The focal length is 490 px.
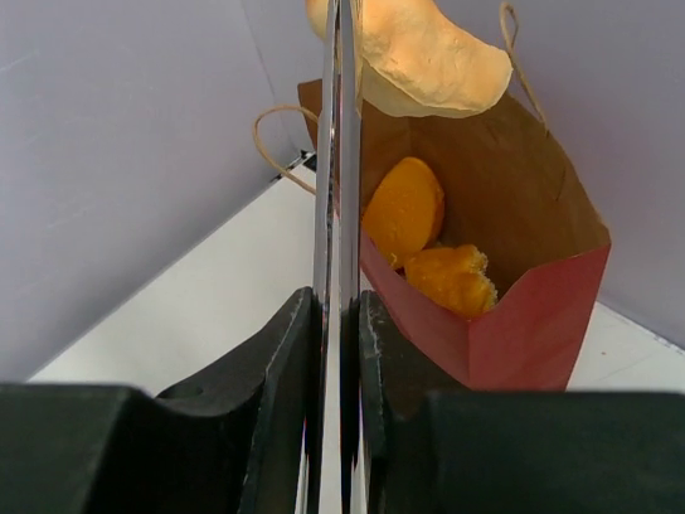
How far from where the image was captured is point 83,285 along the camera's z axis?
0.702 meters

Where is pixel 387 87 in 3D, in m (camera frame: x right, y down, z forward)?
(0.014, -0.054, 0.157)

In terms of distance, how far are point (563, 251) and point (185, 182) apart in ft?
1.814

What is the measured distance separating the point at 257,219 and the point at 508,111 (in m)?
0.439

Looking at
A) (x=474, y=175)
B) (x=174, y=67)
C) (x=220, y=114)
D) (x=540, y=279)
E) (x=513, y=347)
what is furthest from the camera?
(x=220, y=114)

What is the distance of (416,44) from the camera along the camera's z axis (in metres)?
0.154

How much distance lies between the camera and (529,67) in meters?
0.436

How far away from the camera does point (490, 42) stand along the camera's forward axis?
1.470 feet

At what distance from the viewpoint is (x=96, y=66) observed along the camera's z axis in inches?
22.80

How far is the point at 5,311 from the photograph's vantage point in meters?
0.640

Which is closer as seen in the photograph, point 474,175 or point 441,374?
point 441,374

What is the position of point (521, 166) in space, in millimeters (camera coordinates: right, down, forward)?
(165, -83, 445)

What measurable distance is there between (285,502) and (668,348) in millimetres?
571

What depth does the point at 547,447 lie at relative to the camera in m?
0.031

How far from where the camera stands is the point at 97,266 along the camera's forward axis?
703 millimetres

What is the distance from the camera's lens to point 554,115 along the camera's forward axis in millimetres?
455

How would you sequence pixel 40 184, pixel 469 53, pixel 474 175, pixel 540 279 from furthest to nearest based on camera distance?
1. pixel 40 184
2. pixel 474 175
3. pixel 540 279
4. pixel 469 53

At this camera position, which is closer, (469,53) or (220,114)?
(469,53)

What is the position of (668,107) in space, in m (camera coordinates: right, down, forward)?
(0.255, -0.117, 0.372)

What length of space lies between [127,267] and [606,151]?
647 mm

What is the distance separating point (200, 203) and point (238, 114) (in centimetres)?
15.2

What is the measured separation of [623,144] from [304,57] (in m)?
0.427

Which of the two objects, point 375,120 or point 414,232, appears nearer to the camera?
point 375,120
